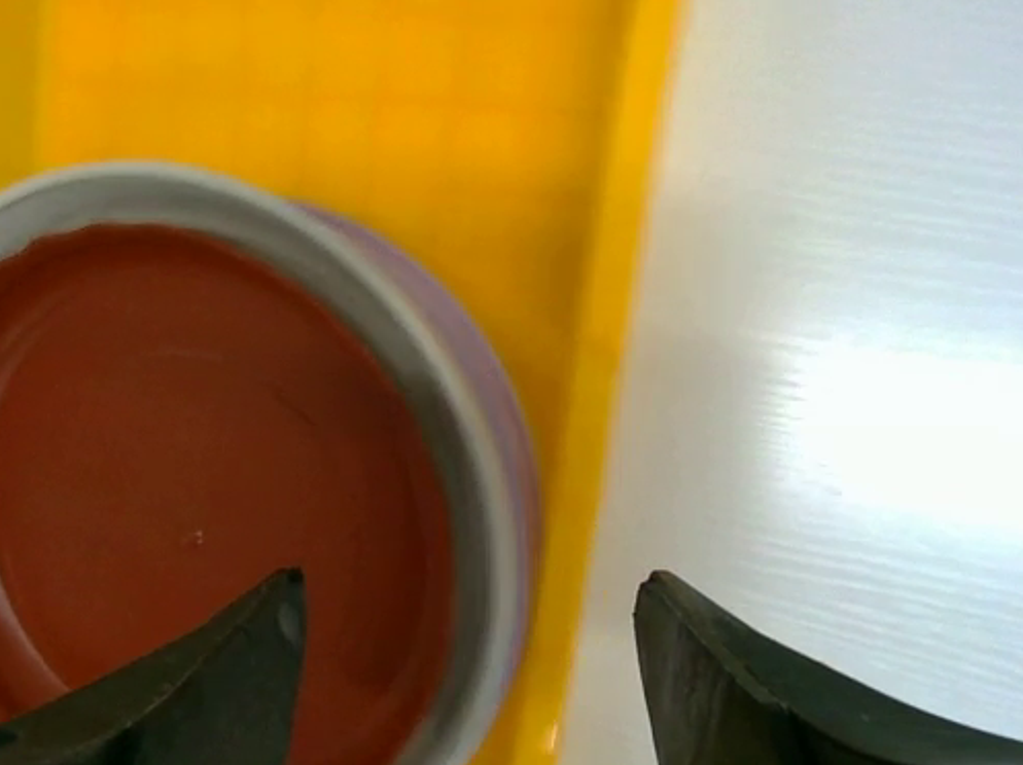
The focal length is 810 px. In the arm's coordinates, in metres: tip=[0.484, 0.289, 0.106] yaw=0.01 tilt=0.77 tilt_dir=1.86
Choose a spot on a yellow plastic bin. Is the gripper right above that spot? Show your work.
Yellow plastic bin: pixel (468, 110)
Going straight down, the gripper lands at: (537, 522)
Offset right in the picture ≈ -0.033 m
Offset up in the picture ≈ 0.121 m
Picture right, in the arm's axes = (cos(yaw), sin(yaw)) = (cos(0.01), sin(0.01)) = (1.000, 0.010)
Picture up, in the arm's axes = (-sin(yaw), cos(yaw)) = (-0.010, 1.000)
Move = offset right × picture right + offset up × picture up = -0.033 × (1.000, 0.010) + 0.121 × (-0.010, 1.000) = (-0.034, 0.121) m
New position = tip + move = (0.484, 0.289) + (-0.034, 0.121) = (0.450, 0.410) m
Distance to move = √((-0.034)² + 0.121²) = 0.126 m
Lined up (within 0.02 m)? 0.126 ≥ 0.02, so no
